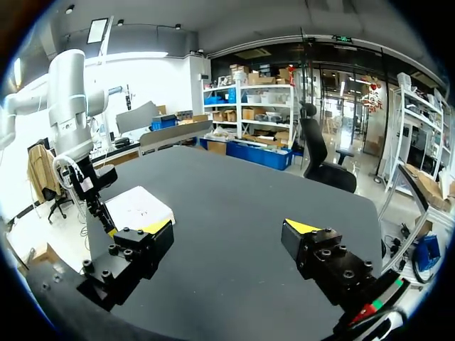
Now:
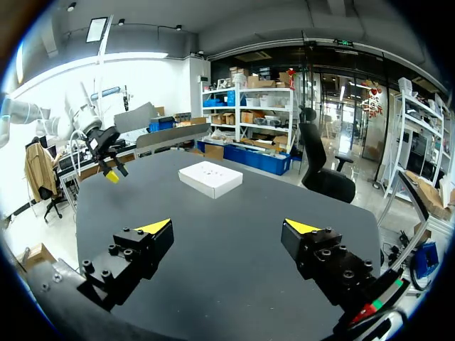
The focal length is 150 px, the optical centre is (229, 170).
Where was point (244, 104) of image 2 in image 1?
[245, 100]
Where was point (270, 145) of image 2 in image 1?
[272, 141]
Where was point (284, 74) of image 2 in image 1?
[283, 71]
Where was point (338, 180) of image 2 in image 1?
[339, 173]
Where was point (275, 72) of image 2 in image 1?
[275, 68]
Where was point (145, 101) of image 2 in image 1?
[146, 100]
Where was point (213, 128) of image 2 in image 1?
[215, 125]
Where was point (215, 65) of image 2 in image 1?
[215, 63]
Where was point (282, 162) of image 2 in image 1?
[284, 157]
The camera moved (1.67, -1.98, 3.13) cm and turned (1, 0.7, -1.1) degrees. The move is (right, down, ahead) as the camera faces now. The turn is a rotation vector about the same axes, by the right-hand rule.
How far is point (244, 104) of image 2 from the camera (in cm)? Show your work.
Match in image 1: (245, 100)
Lens distortion: too large to triangulate
Depth by eye ~ 294.9 cm
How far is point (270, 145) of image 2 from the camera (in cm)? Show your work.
Match in image 1: (272, 141)
Lens distortion: small
Without the rotation = (272, 141) rotated by (-1, -0.7, 1.1) degrees = (270, 145)
Parallax in x = 270 - 270 = 0 px, too small to triangulate
Depth by eye ~ 269.6 cm
